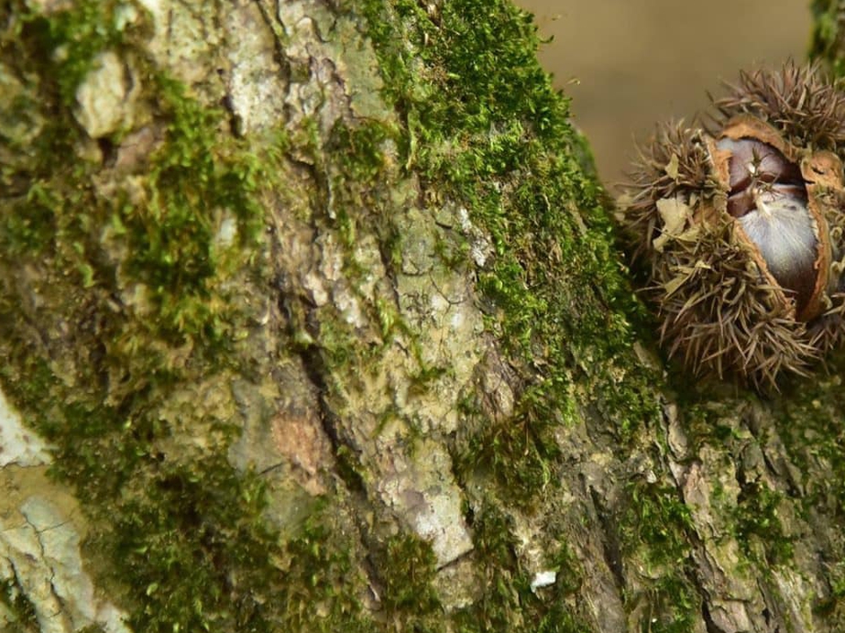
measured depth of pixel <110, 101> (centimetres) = 24.8
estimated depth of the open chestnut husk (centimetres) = 31.9
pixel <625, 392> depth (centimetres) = 29.6
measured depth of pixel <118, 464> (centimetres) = 25.8
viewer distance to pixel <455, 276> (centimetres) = 27.5
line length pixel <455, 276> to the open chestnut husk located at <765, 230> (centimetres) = 7.7
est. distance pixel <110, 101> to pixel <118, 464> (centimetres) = 6.0
